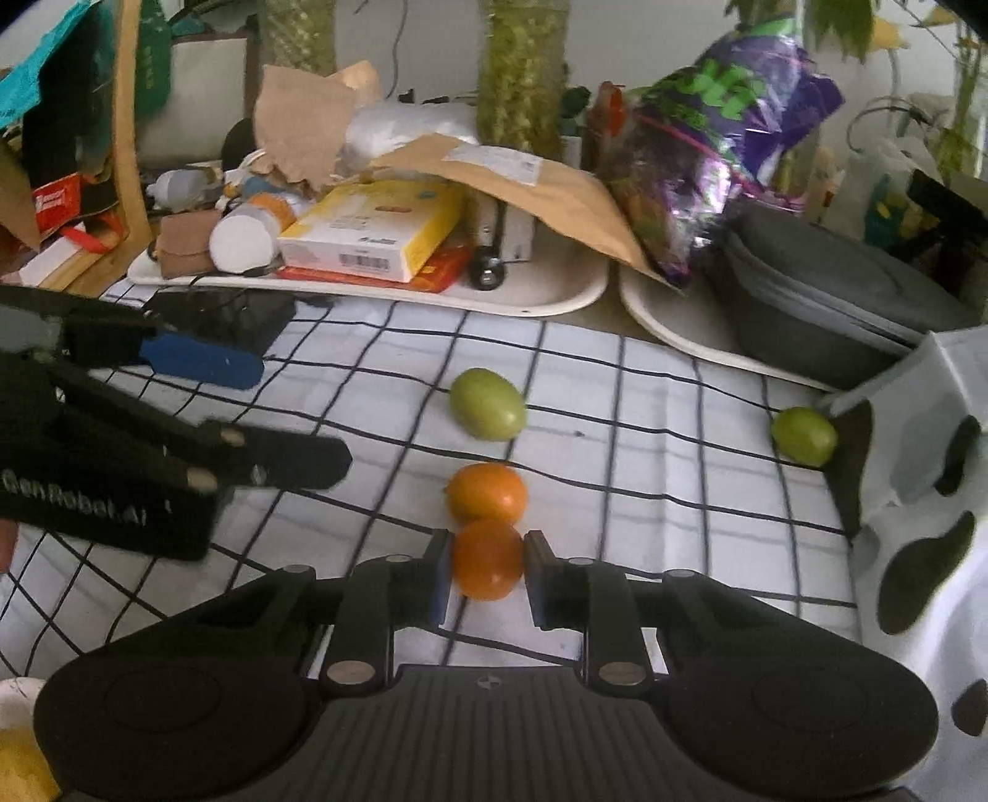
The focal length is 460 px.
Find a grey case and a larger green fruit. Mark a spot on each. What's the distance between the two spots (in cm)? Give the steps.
Grey case: at (833, 289), depth: about 18.5 cm
Larger green fruit: at (487, 405), depth: about 20.3 cm
Offset across the image: about 19.2 cm
Depth offset = 20.3 - 18.5 = 1.8 cm
Straight-line distance = sqrt(offset across the image^2 + depth offset^2) = sqrt(19.2^2 + 1.8^2) = 19.3 cm
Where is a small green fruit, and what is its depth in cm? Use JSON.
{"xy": [803, 435], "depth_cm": 19.9}
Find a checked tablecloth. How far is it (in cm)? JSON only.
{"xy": [649, 468], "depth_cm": 20.5}
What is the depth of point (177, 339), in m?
0.155
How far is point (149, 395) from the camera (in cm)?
23.5
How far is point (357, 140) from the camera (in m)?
0.331
